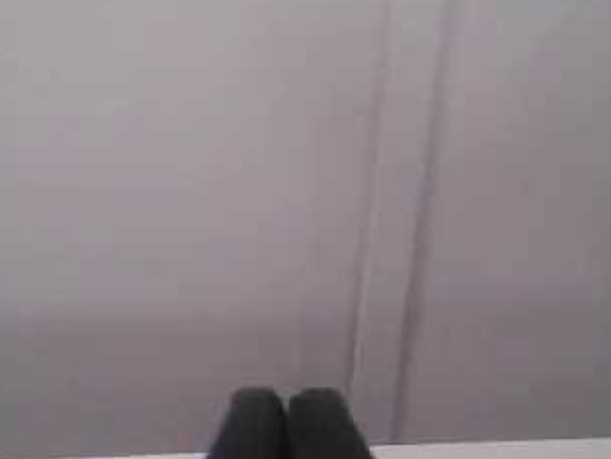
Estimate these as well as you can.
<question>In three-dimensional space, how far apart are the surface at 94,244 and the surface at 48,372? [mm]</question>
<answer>165 millimeters</answer>
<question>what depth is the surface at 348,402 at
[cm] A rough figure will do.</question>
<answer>120 centimeters</answer>
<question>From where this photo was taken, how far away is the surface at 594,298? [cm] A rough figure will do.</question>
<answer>120 centimeters</answer>
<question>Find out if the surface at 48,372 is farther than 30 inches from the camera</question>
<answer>Yep</answer>
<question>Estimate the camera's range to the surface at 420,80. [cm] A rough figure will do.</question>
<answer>106 centimeters</answer>
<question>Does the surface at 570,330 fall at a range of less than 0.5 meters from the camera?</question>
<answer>Nope</answer>
